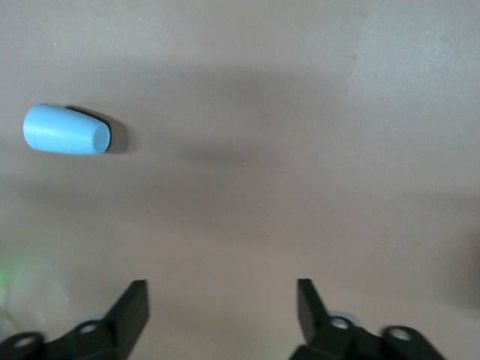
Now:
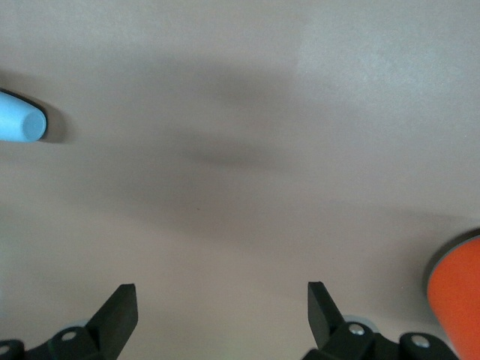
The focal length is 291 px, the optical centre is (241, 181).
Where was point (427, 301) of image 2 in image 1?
out of view
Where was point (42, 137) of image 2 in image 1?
[107, 149]
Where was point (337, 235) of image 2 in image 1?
[400, 224]
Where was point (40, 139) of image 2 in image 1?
[106, 151]
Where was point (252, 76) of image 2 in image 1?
[311, 74]
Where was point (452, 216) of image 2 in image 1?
out of view
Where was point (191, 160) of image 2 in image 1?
[251, 161]
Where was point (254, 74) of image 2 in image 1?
[313, 73]
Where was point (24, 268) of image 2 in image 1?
[90, 273]
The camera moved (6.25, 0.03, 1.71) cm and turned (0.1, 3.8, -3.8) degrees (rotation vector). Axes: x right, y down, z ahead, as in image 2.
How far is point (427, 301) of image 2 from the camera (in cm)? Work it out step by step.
Match in image 1: out of view, so can't triangulate
Estimated depth ≈ 43.2 cm
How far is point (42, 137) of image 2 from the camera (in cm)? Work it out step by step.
Match in image 1: (107, 149)
Lens distortion: small
With the camera's turn undone = (107, 149) rotated by (-0.1, -3.8, 3.8) degrees = (85, 139)
Shift in x = 85 - 42 = 43 px
Pixels from centre = 85 - 241 = -156 px
Depth = (focal length × move right - pixels from centre × move ahead) / shift = (291 × 6.25 - (-156) × 1.71) / 43 = (1818.75 - (-266.76)) / 43 = 2085.51 / 43 = 48.5 cm
